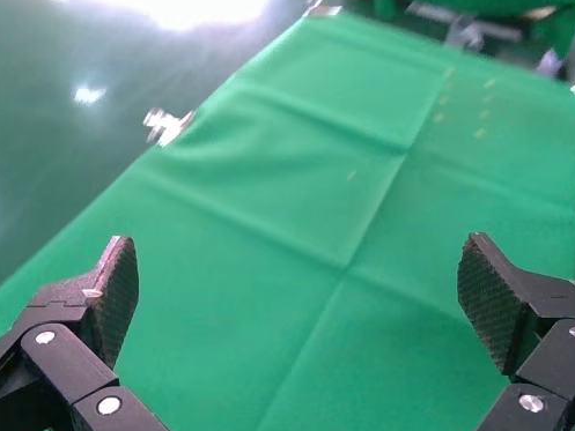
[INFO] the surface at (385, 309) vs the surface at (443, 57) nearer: the surface at (385, 309)
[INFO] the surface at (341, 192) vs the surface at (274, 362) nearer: the surface at (274, 362)
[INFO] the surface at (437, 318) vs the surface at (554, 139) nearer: the surface at (437, 318)
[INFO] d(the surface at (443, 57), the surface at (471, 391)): 26 in
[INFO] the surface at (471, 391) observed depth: 21 in
